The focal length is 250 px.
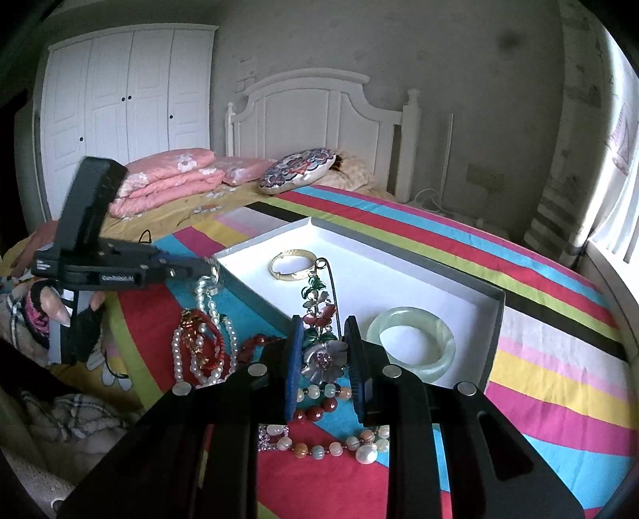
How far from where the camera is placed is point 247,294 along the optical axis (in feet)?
0.740

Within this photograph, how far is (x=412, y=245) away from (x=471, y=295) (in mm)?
150

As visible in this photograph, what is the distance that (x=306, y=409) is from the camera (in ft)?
0.490

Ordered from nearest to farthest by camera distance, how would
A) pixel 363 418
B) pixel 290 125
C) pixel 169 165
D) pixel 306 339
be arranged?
pixel 363 418 < pixel 306 339 < pixel 169 165 < pixel 290 125

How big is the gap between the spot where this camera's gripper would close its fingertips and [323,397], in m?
0.065

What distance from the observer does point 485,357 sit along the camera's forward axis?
172 millimetres

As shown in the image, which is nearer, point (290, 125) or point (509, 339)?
point (509, 339)

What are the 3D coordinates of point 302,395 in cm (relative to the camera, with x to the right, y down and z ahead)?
(-1.3, 8.8, 14.8)

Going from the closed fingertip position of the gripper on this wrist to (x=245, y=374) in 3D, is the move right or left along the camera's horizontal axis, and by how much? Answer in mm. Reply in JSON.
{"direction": "left", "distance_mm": 26}

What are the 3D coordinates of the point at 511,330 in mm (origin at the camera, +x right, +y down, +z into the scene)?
(214, 75, 211)

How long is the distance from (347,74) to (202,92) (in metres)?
1.568

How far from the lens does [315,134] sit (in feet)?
4.271

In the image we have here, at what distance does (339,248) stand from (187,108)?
233.0cm

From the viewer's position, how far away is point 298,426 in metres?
0.141

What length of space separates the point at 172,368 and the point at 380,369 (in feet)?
0.593

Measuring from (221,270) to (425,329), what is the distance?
21.6cm

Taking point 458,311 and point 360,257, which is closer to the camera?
point 458,311

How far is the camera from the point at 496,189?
86.1cm

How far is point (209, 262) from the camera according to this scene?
0.746 ft

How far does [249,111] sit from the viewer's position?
153.1 centimetres

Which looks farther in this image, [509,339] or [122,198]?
[122,198]

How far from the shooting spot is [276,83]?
1.289 meters

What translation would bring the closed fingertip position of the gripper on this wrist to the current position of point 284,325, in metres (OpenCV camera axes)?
(-0.032, 0.016, 0.073)

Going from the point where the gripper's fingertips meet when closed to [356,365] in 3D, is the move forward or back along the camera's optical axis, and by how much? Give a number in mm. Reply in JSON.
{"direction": "back", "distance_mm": 50}

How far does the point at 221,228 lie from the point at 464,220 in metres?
0.964

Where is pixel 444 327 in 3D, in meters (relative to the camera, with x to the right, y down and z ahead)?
(0.107, 0.056, 0.193)

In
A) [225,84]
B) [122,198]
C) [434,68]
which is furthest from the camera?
[225,84]
